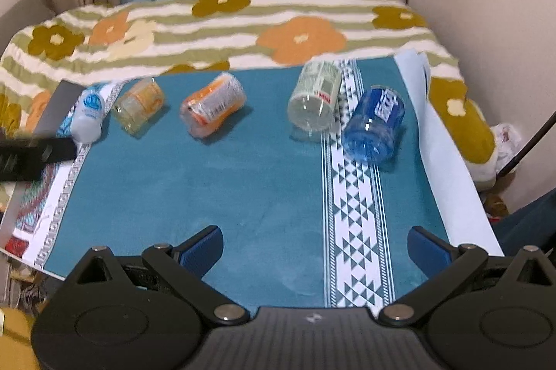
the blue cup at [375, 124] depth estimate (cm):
32.2
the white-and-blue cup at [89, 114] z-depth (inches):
14.2
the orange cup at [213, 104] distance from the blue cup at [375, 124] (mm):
208
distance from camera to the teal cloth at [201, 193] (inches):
13.4
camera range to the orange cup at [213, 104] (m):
0.359
